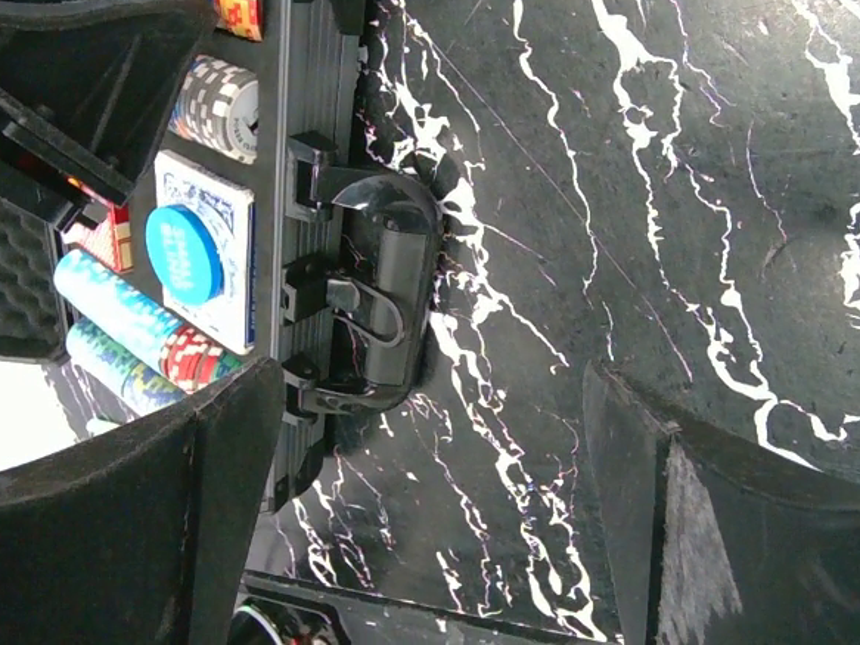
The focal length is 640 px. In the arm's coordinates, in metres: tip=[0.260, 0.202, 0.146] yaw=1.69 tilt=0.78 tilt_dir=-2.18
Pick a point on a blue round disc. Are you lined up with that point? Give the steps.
Blue round disc: pixel (188, 254)
Spot straight below the gripper: (640, 238)
Offset right in the picture ≈ -0.186 m
Offset up in the picture ≈ -0.021 m
Picture right, in the arm's axes = (cos(yaw), sin(yaw)) = (cos(1.69), sin(1.69)) = (-0.119, 0.993)
Picture up, in the arm's axes = (-sin(yaw), cos(yaw)) = (-0.993, -0.119)
Move = offset right · picture right + offset up · picture up = -0.186 · (-0.119, 0.993) + (-0.021) · (-0.993, -0.119) = (0.043, -0.182) m
Target = tip + move = (0.260, 0.202) + (0.043, -0.182) = (0.303, 0.020) m
Length of the move = √(0.043² + (-0.182)²) = 0.187 m
Lined up (within 0.02 m)? 0.187 ≥ 0.02, so no
